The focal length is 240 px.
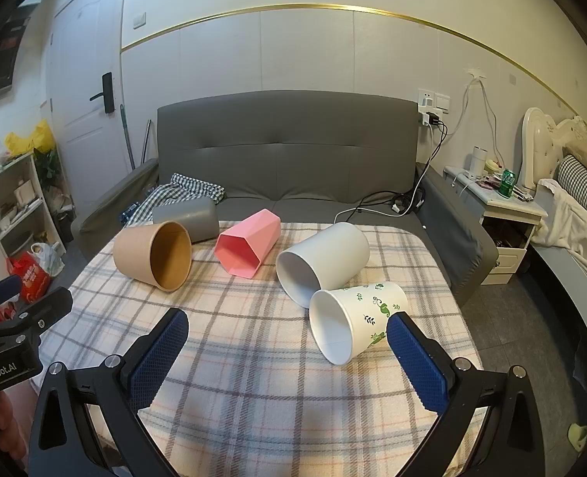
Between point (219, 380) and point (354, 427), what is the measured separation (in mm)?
130

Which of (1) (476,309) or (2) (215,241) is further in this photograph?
(1) (476,309)

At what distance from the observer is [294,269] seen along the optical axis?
0.285 meters

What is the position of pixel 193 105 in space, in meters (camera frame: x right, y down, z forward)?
(-0.432, -0.580, 0.856)

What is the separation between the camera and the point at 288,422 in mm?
155

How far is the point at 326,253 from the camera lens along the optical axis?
24.5 centimetres

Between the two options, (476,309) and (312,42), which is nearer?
(312,42)

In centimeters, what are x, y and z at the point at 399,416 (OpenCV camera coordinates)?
(9.4, 15.6, 15.1)

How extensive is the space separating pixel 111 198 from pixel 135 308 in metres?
0.754

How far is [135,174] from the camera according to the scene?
34.95 inches

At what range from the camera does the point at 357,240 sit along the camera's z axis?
275mm

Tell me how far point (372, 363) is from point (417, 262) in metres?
0.191

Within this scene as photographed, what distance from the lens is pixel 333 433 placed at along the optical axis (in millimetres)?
146

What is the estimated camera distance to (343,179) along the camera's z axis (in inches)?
36.58

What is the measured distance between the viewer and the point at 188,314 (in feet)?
0.826

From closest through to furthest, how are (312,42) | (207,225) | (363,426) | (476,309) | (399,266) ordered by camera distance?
(363,426) → (399,266) → (207,225) → (312,42) → (476,309)

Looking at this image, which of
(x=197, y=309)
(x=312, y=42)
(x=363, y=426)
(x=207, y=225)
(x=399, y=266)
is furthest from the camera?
(x=312, y=42)

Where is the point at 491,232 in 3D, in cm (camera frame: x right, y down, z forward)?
(85.0, -2.9, 76.1)

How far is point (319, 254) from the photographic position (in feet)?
0.793

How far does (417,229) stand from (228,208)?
28.43 inches

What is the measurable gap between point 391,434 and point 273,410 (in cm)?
10.5

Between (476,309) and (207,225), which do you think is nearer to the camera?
(207,225)

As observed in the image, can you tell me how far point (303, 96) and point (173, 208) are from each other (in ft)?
2.379
